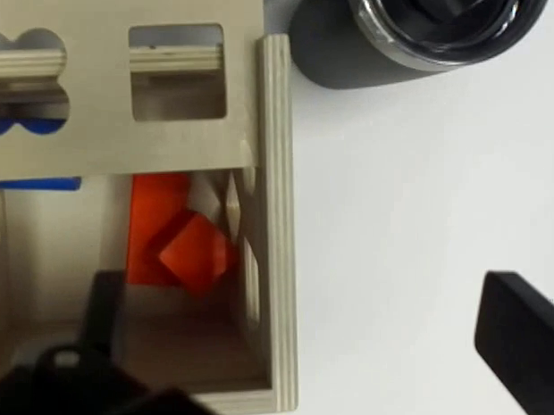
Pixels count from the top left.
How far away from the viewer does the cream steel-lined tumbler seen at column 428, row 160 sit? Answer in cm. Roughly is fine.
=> I'd need a view that shows the cream steel-lined tumbler, and this one doesn't.
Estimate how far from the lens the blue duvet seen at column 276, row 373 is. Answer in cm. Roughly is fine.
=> I can't tell, because I don't see any blue duvet.
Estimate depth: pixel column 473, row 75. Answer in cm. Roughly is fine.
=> ~41 cm
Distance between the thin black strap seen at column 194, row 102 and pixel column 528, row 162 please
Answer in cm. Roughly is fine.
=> This photo doesn't show any thin black strap.
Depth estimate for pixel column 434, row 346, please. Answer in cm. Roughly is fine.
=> ~42 cm
